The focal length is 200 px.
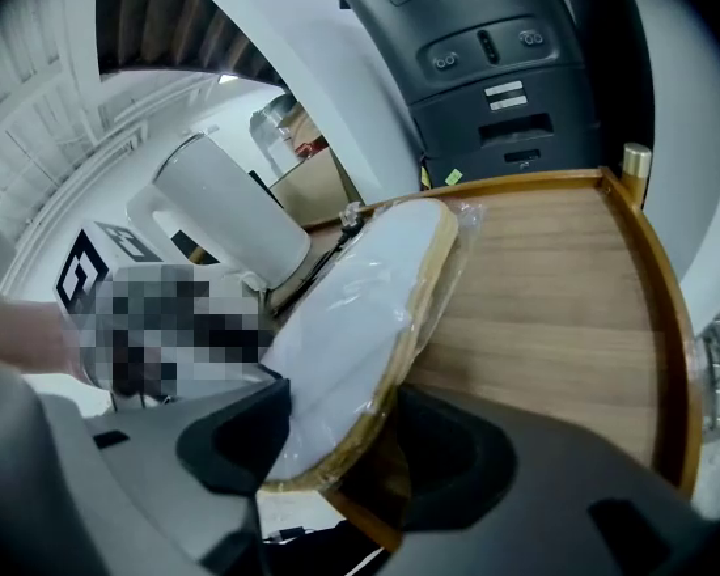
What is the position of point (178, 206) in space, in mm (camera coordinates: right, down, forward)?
(-245, -114, 198)

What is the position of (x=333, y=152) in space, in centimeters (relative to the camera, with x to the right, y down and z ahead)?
(-8.3, -44.4, 57.2)

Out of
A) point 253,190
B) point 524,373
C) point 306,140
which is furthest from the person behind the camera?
point 306,140

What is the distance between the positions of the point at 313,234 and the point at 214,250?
7.07 inches

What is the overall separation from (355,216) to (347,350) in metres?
0.209

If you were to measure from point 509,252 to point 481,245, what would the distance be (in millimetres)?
24

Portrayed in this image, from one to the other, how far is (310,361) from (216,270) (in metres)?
0.242

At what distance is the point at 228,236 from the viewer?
0.251 m

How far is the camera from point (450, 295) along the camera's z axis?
5.49 inches

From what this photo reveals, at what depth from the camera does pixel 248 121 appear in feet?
7.787

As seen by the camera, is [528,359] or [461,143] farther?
[461,143]

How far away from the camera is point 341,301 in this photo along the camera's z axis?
123 mm

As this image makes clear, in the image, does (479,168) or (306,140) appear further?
(306,140)

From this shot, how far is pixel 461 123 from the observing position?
0.429m

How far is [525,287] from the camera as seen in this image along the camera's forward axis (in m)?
0.111

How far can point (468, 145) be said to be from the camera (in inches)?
18.49

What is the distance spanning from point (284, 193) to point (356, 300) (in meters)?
0.866

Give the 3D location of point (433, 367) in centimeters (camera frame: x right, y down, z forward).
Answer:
(4.7, 4.9, 11.6)

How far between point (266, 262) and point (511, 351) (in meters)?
0.317

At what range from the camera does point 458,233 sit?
0.157 meters

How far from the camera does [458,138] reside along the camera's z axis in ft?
1.527

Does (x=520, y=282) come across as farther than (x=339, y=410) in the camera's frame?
Yes

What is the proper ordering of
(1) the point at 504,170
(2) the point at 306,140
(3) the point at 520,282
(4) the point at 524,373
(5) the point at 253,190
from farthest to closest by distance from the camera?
(2) the point at 306,140, (1) the point at 504,170, (5) the point at 253,190, (3) the point at 520,282, (4) the point at 524,373
